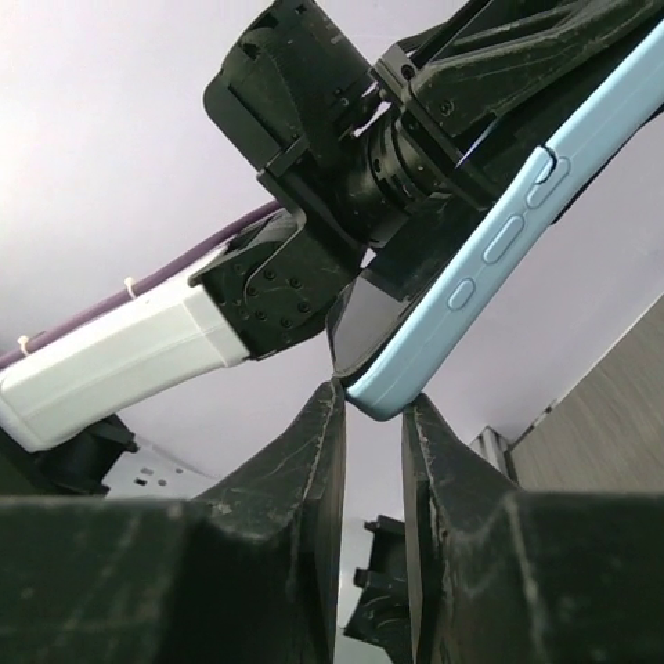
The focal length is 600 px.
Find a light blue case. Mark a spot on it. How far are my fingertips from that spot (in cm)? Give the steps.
Where the fingertips would meet: at (375, 401), depth ≈ 14.9 cm
Light blue case: at (577, 155), depth ≈ 12.8 cm
Forward = object depth − fingertip depth = 12.8 − 14.9 = -2.1 cm
Right of the fingertips ≈ 4.4 cm
Down from the fingertips ≈ -5.5 cm
Total distance = √(forward² + right² + down²) = √((-2.1)² + 4.4² + (-5.5)²) = 7.3 cm
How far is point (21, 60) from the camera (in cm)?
60.7
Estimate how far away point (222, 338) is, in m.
0.32
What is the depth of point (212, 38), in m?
0.59
